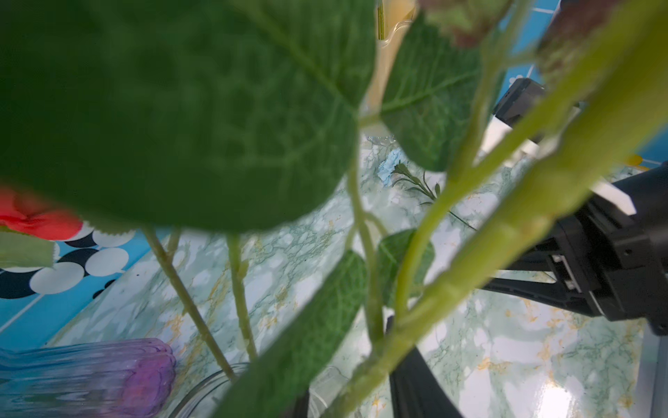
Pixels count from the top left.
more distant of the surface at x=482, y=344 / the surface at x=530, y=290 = the surface at x=482, y=344
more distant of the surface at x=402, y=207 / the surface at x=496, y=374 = the surface at x=402, y=207
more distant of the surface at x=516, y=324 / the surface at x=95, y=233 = the surface at x=95, y=233
